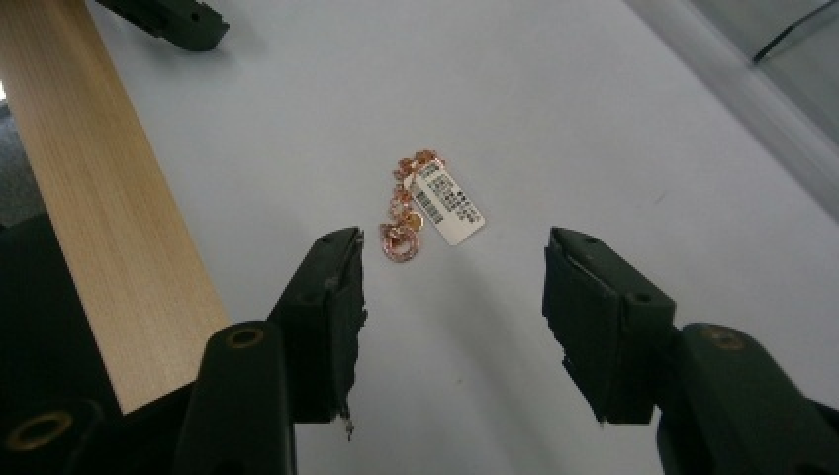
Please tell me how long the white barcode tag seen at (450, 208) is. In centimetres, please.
Best guess, 3 cm.
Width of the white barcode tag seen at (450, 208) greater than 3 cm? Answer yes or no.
no
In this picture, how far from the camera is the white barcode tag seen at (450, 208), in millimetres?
That's 154 mm.
